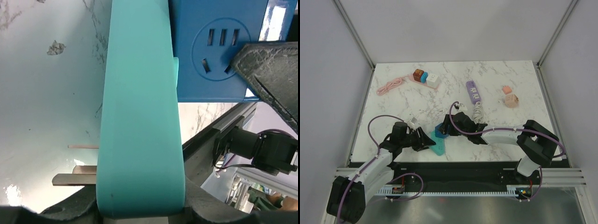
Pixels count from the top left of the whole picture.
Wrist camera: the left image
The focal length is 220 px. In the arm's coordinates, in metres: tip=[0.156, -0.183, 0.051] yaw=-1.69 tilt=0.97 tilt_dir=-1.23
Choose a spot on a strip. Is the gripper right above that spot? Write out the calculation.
Strip: pixel (139, 114)
Where the gripper would land: (94, 143)
Error right in the picture ≈ -0.036 m (as if seen from straight overhead; perspective puts the point's pixel right of the landing spot)
Error up in the picture ≈ 0.056 m
Picture right, in the arm's axes = (cos(yaw), sin(yaw)) = (cos(-1.69), sin(-1.69)) = (-0.119, -0.993)
Picture up, in the arm's axes = (-sin(yaw), cos(yaw)) = (0.993, -0.119)
Move = error right × picture right + error up × picture up = -0.036 × (-0.119, -0.993) + 0.056 × (0.993, -0.119) = (0.060, 0.029) m
Target = tip + move = (0.156, -0.183) + (0.060, 0.029) = (0.216, -0.154) m
Length of the move = √(0.060² + 0.029²) = 0.067 m
Lined up (within 0.02 m)? 0.067 ≥ 0.02, so no
